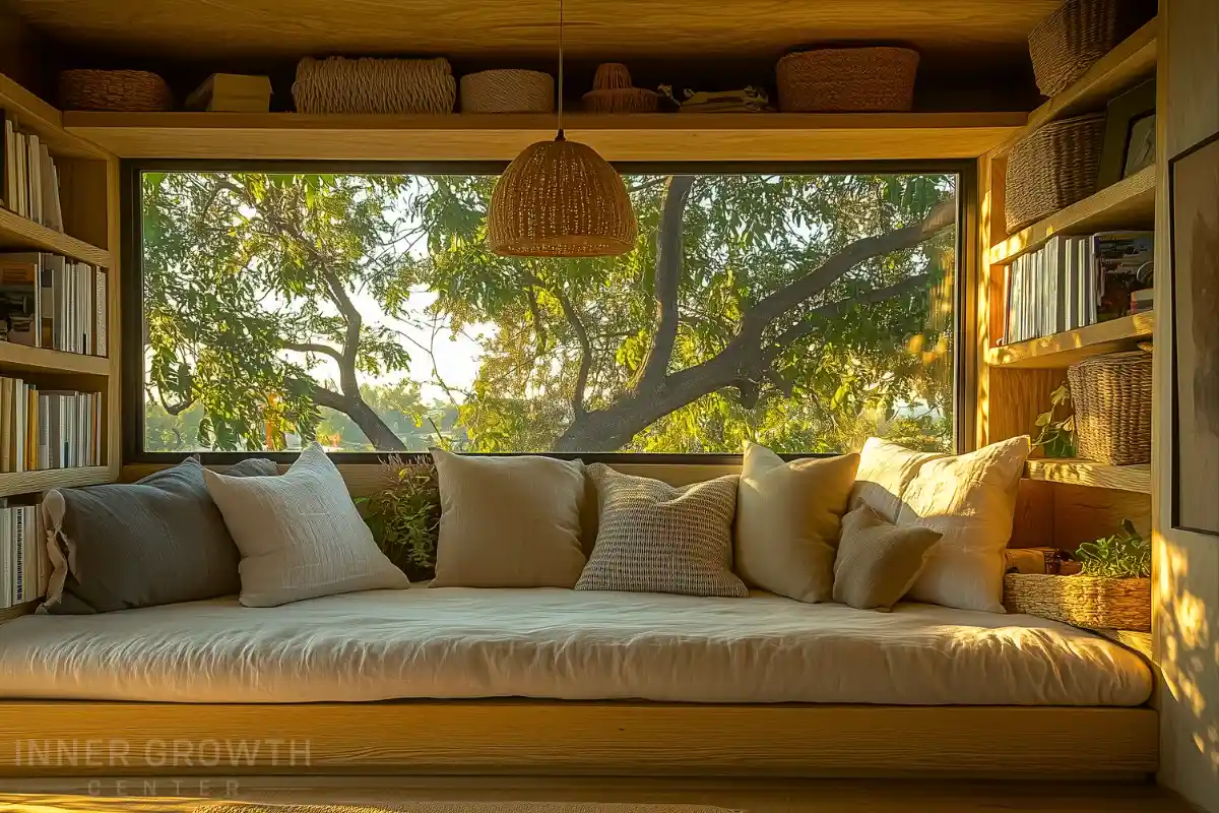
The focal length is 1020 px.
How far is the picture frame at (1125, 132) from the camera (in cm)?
288.9
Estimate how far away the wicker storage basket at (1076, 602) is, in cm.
275.0
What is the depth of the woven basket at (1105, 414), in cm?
276.0
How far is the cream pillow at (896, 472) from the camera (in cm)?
342.0
